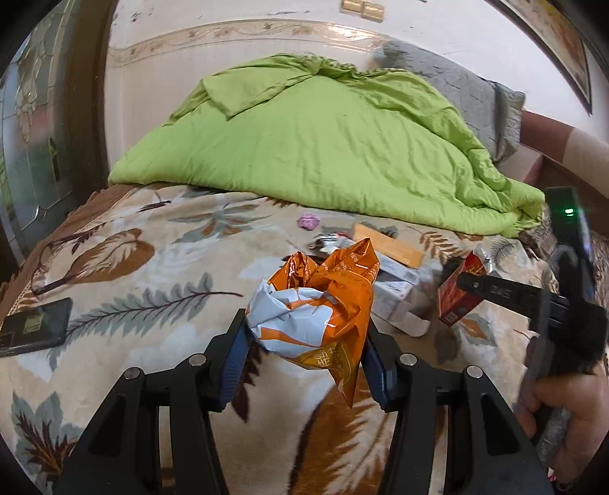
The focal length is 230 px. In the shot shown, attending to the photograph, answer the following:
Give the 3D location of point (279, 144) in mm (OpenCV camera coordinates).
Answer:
(-52, -234, 462)

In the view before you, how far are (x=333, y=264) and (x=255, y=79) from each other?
1.973ft

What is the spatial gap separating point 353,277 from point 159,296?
0.754 feet

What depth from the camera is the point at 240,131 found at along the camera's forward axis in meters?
0.45

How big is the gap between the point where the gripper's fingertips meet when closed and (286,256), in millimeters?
193

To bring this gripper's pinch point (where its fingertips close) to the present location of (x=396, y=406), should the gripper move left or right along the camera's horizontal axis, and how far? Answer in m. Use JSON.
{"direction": "right", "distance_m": 0.032}

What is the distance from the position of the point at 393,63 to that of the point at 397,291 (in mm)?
815

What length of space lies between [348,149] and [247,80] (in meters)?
0.33

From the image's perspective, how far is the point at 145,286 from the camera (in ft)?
0.77

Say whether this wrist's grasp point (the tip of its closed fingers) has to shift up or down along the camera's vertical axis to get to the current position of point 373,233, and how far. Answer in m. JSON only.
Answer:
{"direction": "up", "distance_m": 0.061}

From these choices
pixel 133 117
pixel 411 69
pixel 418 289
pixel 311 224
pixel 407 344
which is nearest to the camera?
pixel 407 344

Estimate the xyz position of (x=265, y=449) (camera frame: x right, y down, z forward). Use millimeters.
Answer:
(-27, 138, 121)

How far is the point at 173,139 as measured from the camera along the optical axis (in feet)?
1.46

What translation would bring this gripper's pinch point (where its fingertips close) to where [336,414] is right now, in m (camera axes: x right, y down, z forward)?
(0.026, 0.092, 0.022)

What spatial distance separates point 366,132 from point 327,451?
617 millimetres

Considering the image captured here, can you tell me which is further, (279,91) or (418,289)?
(279,91)

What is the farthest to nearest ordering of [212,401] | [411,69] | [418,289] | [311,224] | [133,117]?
[133,117] → [411,69] → [311,224] → [418,289] → [212,401]

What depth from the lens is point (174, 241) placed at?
314 mm

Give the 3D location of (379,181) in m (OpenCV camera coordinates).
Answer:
(0.175, -0.166, 0.504)

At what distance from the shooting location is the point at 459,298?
18.9 centimetres

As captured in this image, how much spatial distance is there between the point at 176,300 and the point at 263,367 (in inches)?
4.82

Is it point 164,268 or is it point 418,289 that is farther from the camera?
point 418,289

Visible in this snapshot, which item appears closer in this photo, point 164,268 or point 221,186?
point 164,268

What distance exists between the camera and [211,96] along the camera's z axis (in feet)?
1.55

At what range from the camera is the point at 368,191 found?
1.554 ft

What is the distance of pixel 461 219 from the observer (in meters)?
0.47

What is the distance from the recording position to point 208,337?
0.20 meters
